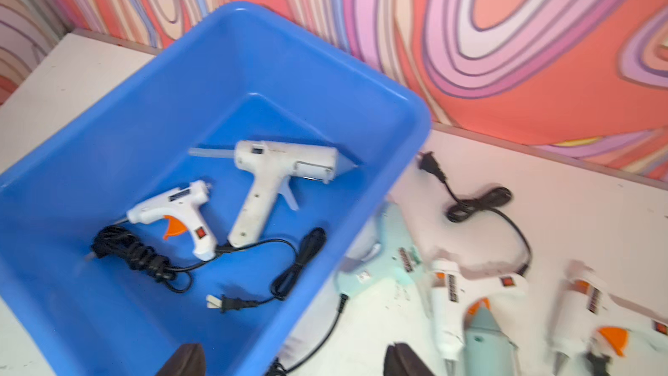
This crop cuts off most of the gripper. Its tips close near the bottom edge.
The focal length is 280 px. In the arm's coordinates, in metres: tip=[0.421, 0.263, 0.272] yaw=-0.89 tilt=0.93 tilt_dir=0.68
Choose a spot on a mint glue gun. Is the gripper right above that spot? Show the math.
Mint glue gun: pixel (490, 365)
Spot straight below the gripper: (300, 355)
Gap right in the image ≈ 0.195 m
Gap up in the image ≈ -0.006 m
Image right, in the arm's axes = (cos(yaw), sin(yaw)) = (cos(-0.89), sin(-0.89)) = (0.629, -0.777)
Image up, in the arm's axes = (-sin(yaw), cos(yaw)) = (0.777, 0.629)
Move = gap right · image right + gap up · image up = 0.195 · (0.629, -0.777) + (-0.006) · (0.777, 0.629) = (0.118, -0.155) m
Goal = tip + move = (0.421, 0.263) + (0.118, -0.155) = (0.539, 0.108) m
Distance to move = √(0.118² + (-0.155)²) = 0.195 m
Lined up (within 0.02 m)? 0.195 ≥ 0.02, so no
